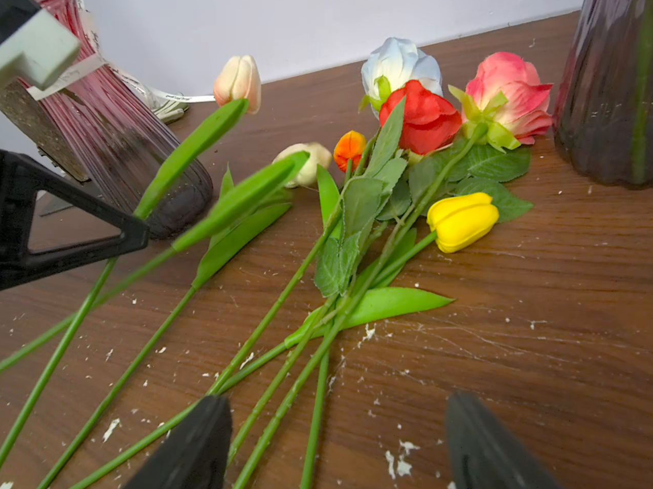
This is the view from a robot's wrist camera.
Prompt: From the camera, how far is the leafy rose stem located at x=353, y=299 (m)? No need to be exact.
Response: The depth is 0.23 meters.

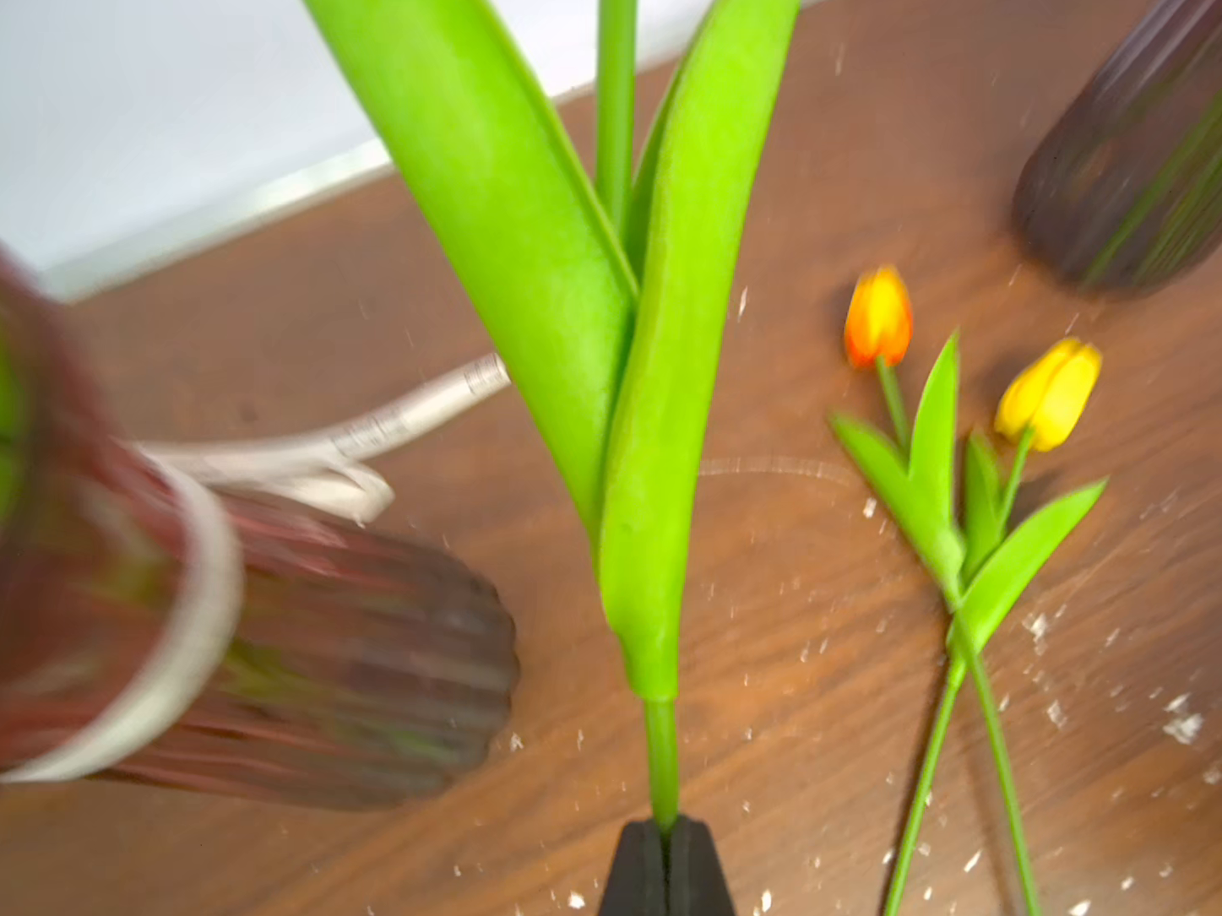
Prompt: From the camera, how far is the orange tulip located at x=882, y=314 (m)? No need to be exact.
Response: The depth is 0.31 meters.

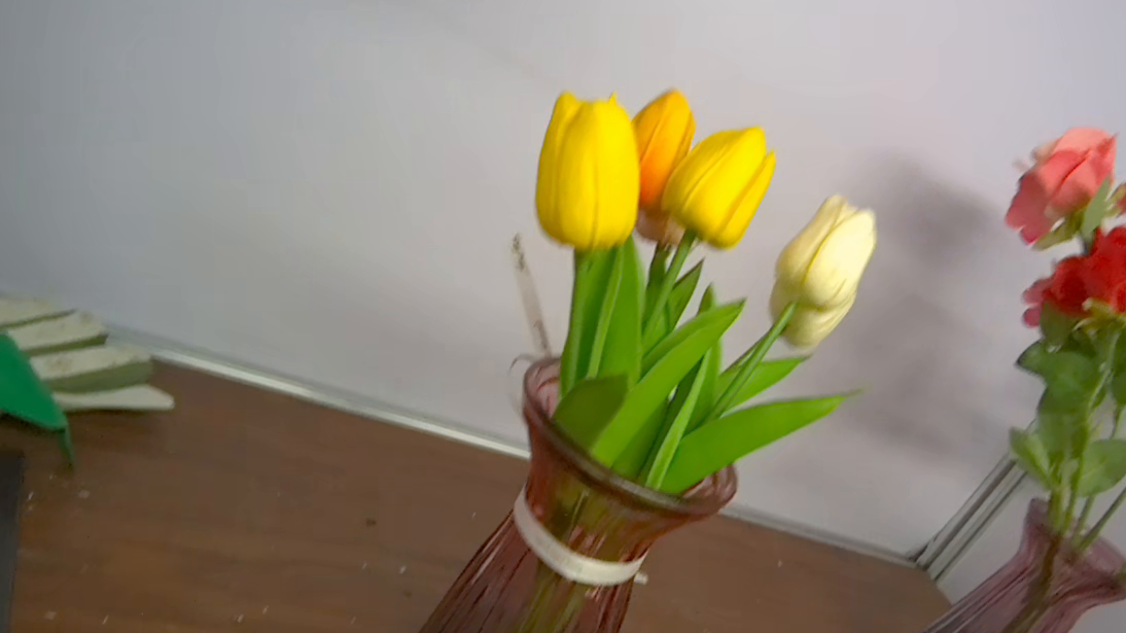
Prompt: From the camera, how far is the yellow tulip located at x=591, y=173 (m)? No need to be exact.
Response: The depth is 0.21 meters.

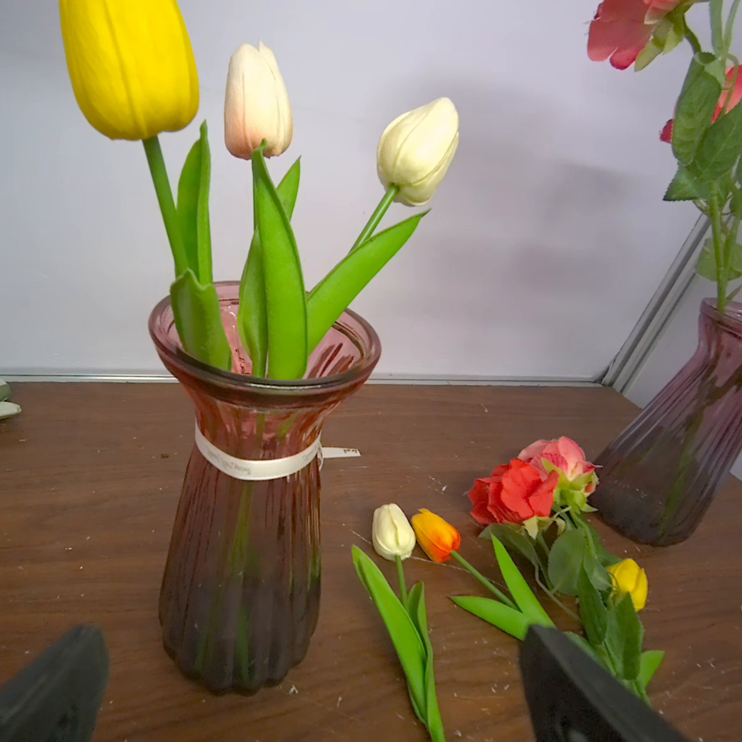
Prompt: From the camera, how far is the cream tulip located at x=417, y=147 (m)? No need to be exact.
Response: The depth is 0.20 meters.

